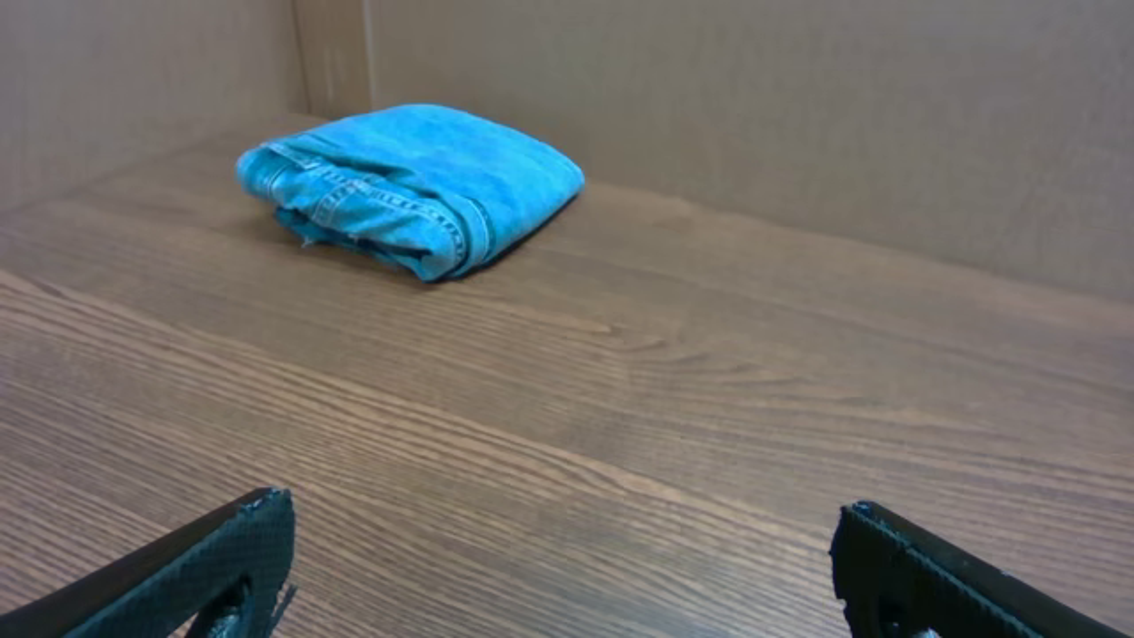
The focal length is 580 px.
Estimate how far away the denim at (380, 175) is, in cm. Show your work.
Actual size ≈ 21.7 cm
Edges: (269, 140), (537, 226)
Size in the image = √((537 - 269)² + (226 - 140)²) = 281 px
Depth = focal length × actual size / size in the image = 580 × 21.7 / 281 = 44.8 cm
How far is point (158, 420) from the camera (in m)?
0.30
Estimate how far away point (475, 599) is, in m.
0.24
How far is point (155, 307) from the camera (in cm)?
37.6
